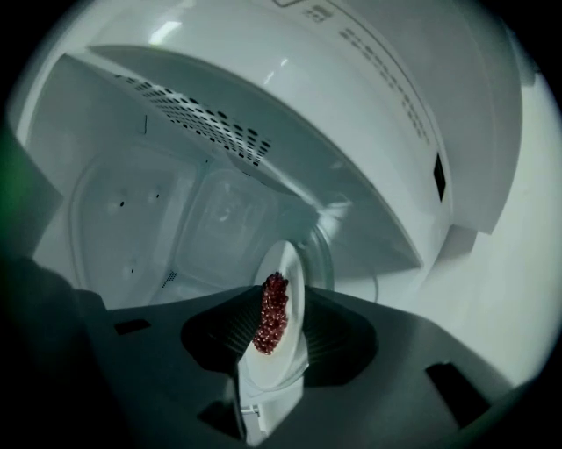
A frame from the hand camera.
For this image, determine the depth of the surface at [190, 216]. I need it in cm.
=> 24.4 centimeters.
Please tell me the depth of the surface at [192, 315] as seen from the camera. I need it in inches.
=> 1.8 inches.
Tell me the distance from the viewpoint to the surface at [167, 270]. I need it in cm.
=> 23.6 centimeters.
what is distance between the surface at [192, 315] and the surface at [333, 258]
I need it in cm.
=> 10.9 centimeters.
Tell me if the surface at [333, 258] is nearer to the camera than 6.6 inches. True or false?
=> True.
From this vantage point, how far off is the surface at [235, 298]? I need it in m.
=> 0.073 meters.
